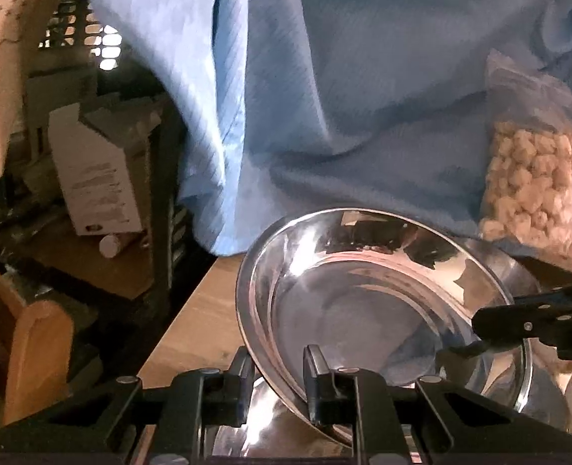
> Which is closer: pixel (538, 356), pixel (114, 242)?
In the comparison between pixel (538, 356) and pixel (114, 242), the closer to the camera is pixel (538, 356).
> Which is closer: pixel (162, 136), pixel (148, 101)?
In the comparison between pixel (162, 136) and pixel (148, 101), the closer to the camera is pixel (162, 136).
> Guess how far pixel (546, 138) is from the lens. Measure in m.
The distance between the camera and pixel (546, 138) comes out to 0.330m.
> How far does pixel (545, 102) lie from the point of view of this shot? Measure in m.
Pixel (545, 102) lies at roughly 0.332m from the camera.
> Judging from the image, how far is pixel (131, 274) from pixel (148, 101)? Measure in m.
The real-world distance between pixel (131, 274) and pixel (148, 101) is approximately 0.246m.
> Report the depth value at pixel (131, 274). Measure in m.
From the lens, pixel (131, 274) is about 0.376m away.
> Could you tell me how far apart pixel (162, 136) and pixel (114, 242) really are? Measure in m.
Between pixel (162, 136) and pixel (114, 242), the distance is 0.185m.
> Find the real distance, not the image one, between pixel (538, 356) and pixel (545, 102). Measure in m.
The estimated distance from pixel (545, 102) to pixel (538, 356) is 0.276m.
